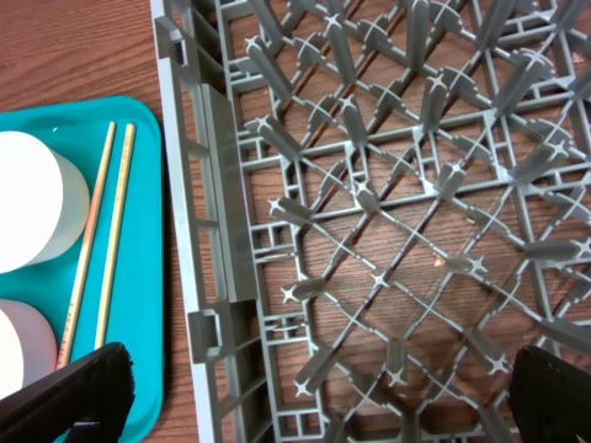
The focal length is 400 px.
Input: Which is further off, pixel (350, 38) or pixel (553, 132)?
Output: pixel (350, 38)
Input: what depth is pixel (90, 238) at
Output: 37.2 cm
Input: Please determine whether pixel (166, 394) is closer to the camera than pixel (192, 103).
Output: no
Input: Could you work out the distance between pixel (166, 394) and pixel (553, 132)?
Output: 36.1 cm
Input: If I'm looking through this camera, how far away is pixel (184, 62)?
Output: 28.3 cm
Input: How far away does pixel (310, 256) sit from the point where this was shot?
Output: 31.9 cm
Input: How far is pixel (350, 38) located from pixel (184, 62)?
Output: 13.8 cm
